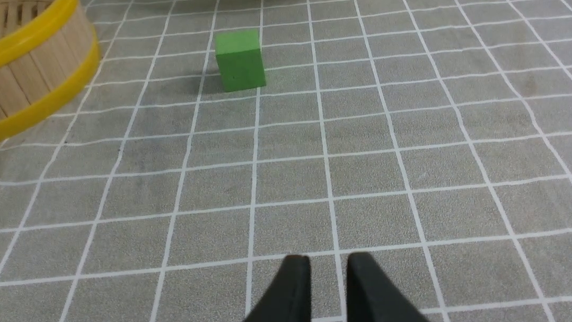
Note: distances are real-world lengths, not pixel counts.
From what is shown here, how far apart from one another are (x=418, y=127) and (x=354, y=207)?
8.9 cm

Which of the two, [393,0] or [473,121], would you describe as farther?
[393,0]

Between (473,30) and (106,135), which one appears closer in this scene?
(106,135)

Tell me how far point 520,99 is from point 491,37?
0.091 meters

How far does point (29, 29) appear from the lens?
0.372 m

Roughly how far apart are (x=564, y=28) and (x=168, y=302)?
0.392 m

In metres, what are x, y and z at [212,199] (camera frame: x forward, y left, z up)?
(0.313, 0.048, -0.025)

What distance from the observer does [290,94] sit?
39.0 cm

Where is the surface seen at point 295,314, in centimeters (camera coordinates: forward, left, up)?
(8.6, -0.2, -2.8)

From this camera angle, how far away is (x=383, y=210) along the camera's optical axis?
28.8cm

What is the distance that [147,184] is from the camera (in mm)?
330

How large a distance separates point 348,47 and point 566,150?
0.203 metres

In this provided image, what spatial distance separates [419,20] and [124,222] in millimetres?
320

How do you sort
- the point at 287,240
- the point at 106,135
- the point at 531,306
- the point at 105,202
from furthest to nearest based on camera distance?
the point at 106,135
the point at 105,202
the point at 287,240
the point at 531,306

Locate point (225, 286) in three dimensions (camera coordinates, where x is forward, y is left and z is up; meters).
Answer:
(0.262, 0.033, -0.068)

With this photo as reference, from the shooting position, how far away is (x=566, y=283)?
238 mm

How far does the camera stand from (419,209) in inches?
11.23

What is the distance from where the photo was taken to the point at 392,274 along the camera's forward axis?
0.837 ft

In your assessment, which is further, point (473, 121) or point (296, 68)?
point (296, 68)

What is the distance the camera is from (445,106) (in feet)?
1.163

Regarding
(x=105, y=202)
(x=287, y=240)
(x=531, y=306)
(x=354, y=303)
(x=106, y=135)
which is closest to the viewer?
(x=354, y=303)

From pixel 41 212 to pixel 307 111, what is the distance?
0.643 feet

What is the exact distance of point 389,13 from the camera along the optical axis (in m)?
0.471
